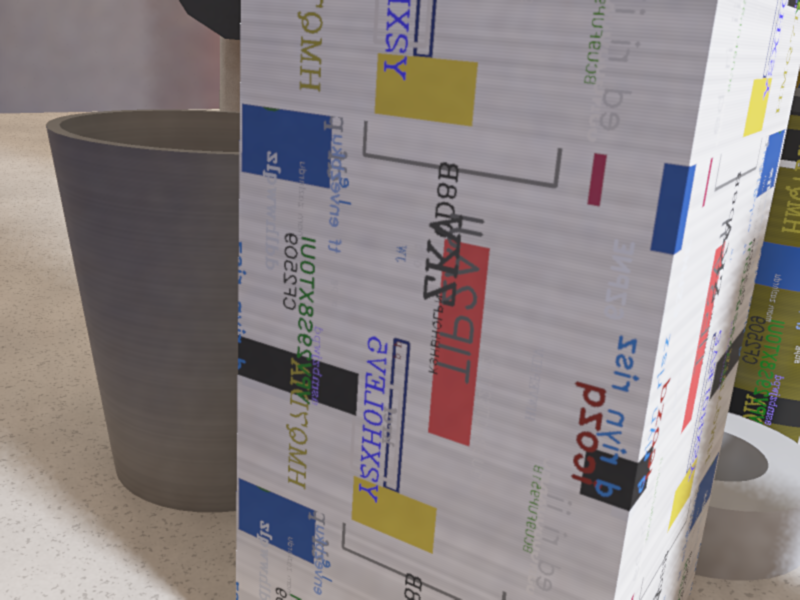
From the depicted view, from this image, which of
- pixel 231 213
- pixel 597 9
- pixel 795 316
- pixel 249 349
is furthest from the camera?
pixel 795 316

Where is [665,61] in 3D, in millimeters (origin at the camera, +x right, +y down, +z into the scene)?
(32, -29, 102)

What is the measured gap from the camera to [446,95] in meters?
0.119

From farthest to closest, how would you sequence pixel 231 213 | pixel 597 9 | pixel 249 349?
pixel 231 213
pixel 249 349
pixel 597 9

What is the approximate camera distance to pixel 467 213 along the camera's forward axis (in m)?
0.121

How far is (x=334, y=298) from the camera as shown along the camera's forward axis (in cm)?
13.8

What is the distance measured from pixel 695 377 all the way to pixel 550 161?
0.164ft

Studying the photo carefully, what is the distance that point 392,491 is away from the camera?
0.462 feet

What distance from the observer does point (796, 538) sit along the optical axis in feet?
0.674

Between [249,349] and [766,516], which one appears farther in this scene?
[766,516]

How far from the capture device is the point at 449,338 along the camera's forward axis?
0.128 meters

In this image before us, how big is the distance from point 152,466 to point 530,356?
0.417ft

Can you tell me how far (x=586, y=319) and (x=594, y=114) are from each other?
0.027 metres

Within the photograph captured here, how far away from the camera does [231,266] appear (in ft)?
0.617

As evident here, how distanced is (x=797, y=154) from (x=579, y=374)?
0.156 meters

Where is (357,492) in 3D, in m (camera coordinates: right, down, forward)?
(-0.007, 0.033, 0.145)

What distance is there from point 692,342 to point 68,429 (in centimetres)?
19.2

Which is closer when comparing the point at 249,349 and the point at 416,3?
the point at 416,3

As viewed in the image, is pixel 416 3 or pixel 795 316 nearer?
pixel 416 3

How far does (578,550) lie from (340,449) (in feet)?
0.142

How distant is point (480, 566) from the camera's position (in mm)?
134

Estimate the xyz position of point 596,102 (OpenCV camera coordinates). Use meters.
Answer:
(0.025, -0.025, 0.108)

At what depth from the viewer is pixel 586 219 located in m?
0.112
